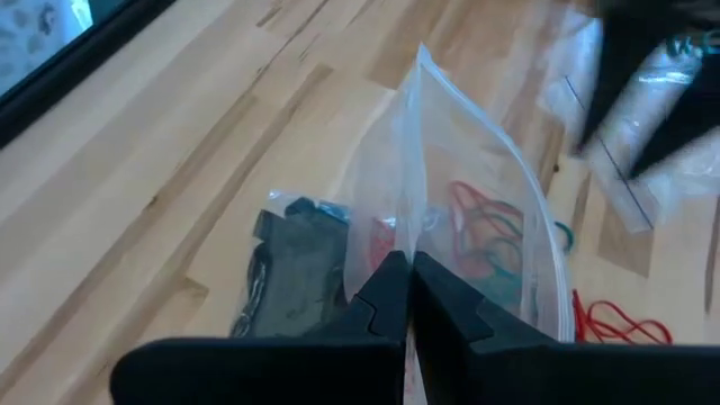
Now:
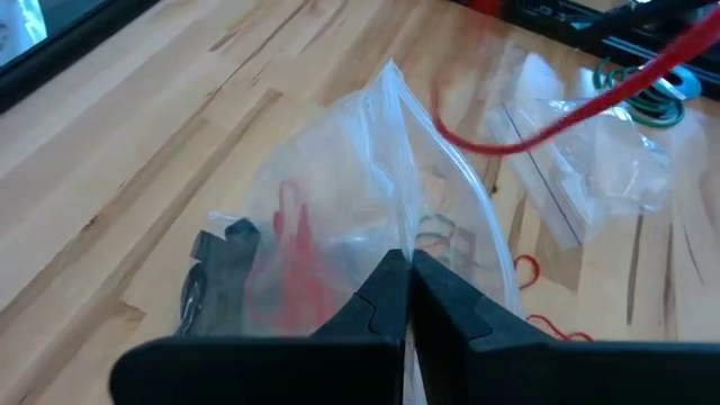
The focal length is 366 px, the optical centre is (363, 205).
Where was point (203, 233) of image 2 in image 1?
[263, 212]
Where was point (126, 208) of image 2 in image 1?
[185, 187]
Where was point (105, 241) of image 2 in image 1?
[167, 219]
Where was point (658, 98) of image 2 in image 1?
out of view
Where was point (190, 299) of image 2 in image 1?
[257, 279]
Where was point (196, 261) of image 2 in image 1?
[260, 241]
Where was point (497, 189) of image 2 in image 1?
[559, 167]
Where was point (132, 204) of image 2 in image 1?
[190, 182]
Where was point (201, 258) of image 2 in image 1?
[265, 237]
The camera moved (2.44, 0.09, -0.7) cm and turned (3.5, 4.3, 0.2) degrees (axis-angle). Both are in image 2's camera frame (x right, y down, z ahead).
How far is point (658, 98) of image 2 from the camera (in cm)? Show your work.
Same point in image 1: out of view, so can't triangulate
Depth by eye ≈ 44.3 cm
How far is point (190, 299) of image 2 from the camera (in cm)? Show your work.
Same point in image 1: (257, 279)
Lens distortion: small
Without the rotation = (257, 279) rotated by (-3.5, -4.3, -0.2) degrees = (225, 305)
Disparity in x = 225 - 190 = 35 px
Pixels from centre = 225 - 363 = -138 px
Depth = (focal length · move right - pixels from centre · move ahead) / disparity = (366 · 2.44 - (-138) · (-0.7)) / 35 = (893.04 - 96.6) / 35 = 796.44 / 35 = 22.8 cm
